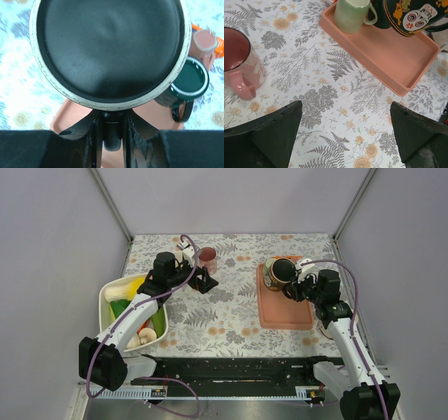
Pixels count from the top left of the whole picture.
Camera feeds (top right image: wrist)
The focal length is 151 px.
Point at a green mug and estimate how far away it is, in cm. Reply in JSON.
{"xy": [352, 14], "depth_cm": 38.1}
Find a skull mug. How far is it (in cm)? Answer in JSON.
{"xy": [415, 14], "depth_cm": 26.1}
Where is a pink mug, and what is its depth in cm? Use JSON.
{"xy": [224, 52], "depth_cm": 28.7}
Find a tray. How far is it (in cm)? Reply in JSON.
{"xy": [394, 59], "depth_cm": 45.6}
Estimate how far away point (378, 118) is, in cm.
39.4
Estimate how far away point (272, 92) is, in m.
0.353
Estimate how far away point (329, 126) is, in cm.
35.8
